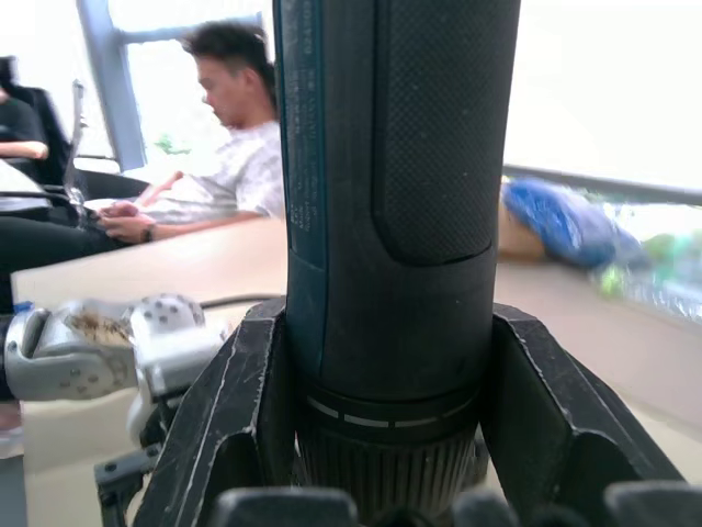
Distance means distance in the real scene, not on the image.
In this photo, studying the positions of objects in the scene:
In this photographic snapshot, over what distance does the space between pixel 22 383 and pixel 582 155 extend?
1.00 m

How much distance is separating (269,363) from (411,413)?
0.03 m

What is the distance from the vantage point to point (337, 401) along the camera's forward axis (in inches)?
2.80

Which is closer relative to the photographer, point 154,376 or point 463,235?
point 463,235

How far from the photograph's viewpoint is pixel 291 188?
2.63 inches

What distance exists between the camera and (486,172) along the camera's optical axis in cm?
6.2

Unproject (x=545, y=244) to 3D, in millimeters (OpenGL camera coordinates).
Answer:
(248, 19, -552)

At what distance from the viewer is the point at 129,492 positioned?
0.612 ft

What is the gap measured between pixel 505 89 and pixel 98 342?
286 mm

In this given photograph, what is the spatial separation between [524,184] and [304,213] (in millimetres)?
592

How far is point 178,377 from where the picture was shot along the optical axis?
223 millimetres

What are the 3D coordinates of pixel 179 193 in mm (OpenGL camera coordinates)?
(-517, 195, -1278)

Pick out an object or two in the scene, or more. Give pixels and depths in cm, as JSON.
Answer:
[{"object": "dark barrel", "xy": [395, 187], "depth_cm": 5.9}]

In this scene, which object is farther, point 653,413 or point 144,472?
point 653,413

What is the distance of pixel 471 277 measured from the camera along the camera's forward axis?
6.6 centimetres

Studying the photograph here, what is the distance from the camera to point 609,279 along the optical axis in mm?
488

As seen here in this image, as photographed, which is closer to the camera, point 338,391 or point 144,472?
point 338,391

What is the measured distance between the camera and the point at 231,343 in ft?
0.23
